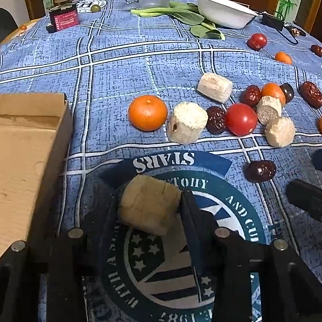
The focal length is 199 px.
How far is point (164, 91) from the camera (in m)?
0.201
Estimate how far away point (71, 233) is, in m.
0.075
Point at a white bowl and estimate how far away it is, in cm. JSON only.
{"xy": [223, 9], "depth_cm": 30.3}
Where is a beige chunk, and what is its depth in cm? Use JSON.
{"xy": [148, 204], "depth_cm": 10.6}
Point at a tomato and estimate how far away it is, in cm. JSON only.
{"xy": [241, 119], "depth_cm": 15.8}
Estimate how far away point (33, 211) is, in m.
0.092
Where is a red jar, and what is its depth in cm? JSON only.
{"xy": [65, 19], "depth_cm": 30.4}
